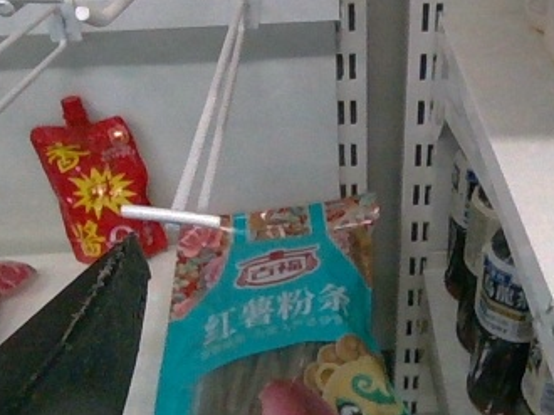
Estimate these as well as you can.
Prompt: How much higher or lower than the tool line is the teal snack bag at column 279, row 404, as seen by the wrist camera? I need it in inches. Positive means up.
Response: -13.5

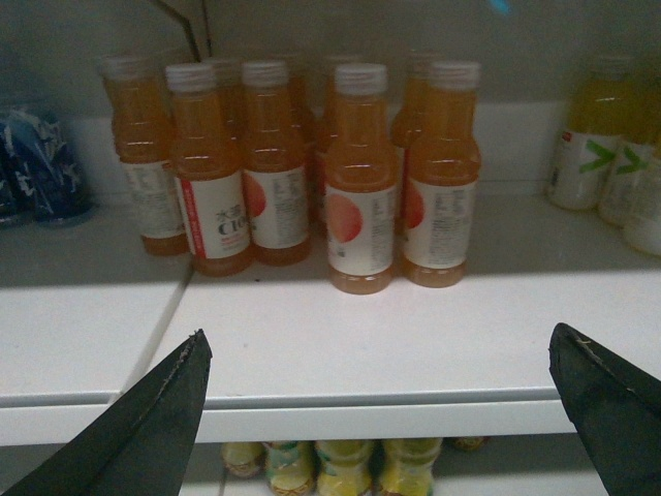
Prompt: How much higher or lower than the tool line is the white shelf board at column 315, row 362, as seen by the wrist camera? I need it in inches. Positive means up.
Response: -6.5

